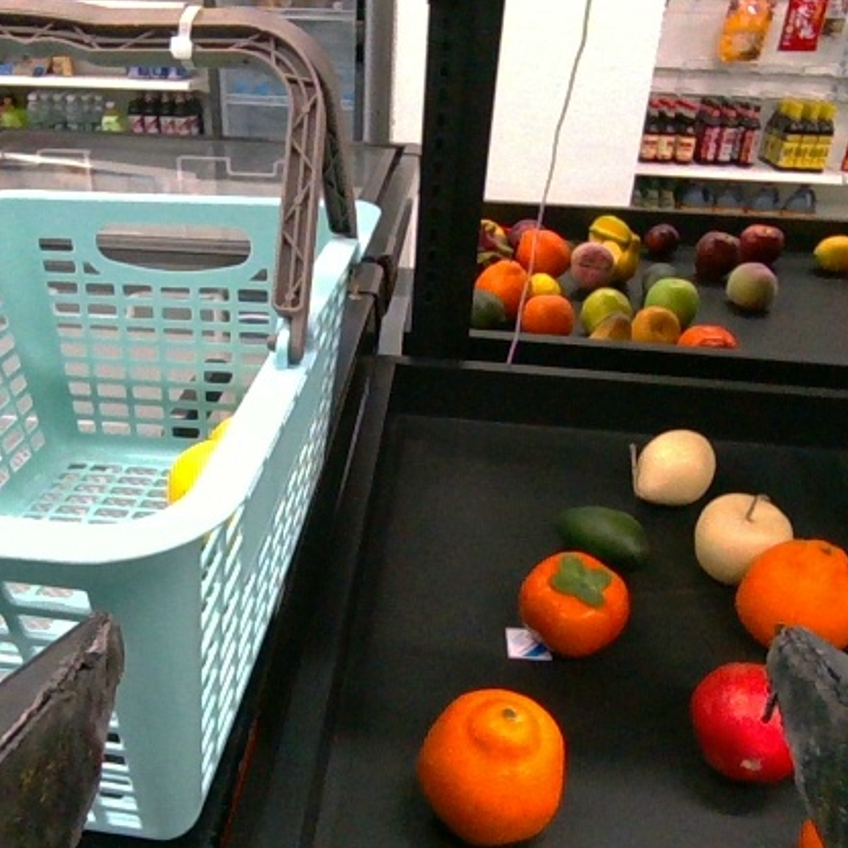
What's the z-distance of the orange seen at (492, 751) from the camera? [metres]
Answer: In this image, the depth of the orange seen at (492, 751) is roughly 0.484 metres.
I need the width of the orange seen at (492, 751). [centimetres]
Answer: In reality, the orange seen at (492, 751) is 9.1 centimetres wide.
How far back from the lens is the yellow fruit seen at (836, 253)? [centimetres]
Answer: Relative to the camera, the yellow fruit seen at (836, 253) sits at a depth of 154.6 centimetres.
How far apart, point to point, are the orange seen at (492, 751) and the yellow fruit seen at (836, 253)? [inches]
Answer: Measured point to point, the orange seen at (492, 751) and the yellow fruit seen at (836, 253) are 57.7 inches apart.
